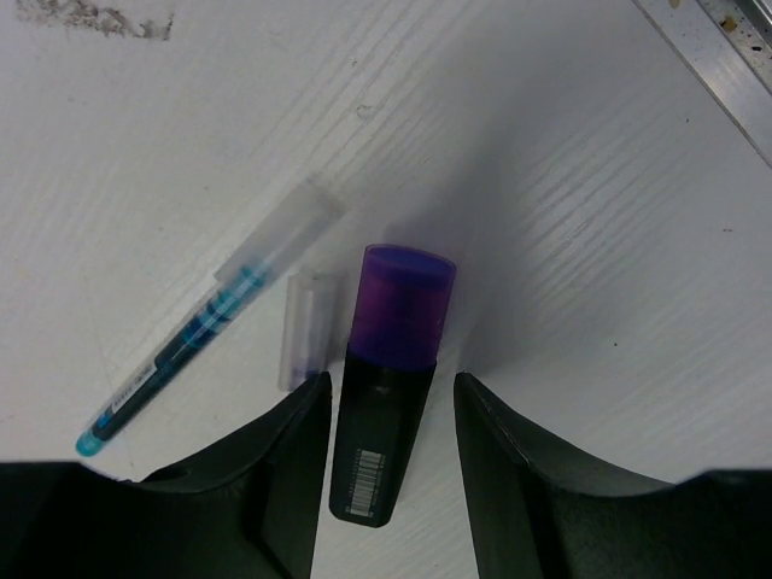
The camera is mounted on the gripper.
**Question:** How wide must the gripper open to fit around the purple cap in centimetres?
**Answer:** 2.5 cm.

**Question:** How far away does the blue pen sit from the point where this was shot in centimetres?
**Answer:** 14.1 cm.

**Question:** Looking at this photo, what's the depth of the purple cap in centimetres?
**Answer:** 13.0 cm.

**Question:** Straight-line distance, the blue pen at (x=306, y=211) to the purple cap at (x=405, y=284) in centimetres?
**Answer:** 3.8 cm.

